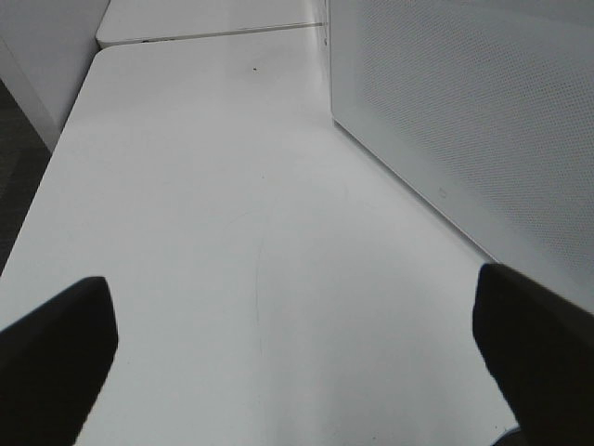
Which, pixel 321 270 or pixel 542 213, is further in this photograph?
pixel 321 270

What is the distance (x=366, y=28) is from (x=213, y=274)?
26.2cm

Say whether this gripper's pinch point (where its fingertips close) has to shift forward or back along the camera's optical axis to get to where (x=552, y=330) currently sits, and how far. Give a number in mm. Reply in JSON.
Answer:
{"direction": "back", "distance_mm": 31}

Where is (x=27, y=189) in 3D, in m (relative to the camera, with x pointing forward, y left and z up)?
(1.478, 0.856, 0.043)

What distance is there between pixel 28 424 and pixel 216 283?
333 mm

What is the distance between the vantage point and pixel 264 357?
367mm

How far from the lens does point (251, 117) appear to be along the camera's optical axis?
22.36 inches

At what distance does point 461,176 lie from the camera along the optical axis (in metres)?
0.38

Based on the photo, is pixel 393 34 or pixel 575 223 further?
pixel 393 34

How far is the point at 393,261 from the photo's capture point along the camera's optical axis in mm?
413

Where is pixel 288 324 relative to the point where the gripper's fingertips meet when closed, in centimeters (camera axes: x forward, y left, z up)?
(26.2, 0.6, -7.0)

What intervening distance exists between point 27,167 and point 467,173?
1565 mm

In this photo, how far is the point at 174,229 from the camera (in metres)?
0.46

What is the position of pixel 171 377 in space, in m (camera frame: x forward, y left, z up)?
(0.363, 0.098, -0.138)

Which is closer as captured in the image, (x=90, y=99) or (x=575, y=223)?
(x=575, y=223)

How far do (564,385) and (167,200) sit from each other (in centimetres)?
44.6

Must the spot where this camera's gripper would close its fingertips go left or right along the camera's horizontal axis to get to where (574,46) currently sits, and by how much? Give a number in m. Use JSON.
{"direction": "right", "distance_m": 0.152}

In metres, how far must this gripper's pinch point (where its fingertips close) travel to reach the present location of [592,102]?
0.23

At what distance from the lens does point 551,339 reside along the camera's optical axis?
91 mm

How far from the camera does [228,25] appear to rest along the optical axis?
721 mm

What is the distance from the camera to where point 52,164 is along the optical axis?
54.6 cm

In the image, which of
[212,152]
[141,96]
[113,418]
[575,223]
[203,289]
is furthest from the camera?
[141,96]

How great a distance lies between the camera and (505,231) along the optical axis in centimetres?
37.0

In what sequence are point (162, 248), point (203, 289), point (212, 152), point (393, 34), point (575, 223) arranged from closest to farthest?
point (575, 223) < point (393, 34) < point (203, 289) < point (162, 248) < point (212, 152)

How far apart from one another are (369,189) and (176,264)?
20.6 cm

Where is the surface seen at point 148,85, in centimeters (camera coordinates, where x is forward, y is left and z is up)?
(63.5, 20.2, 16.1)

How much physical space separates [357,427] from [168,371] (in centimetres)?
15.2
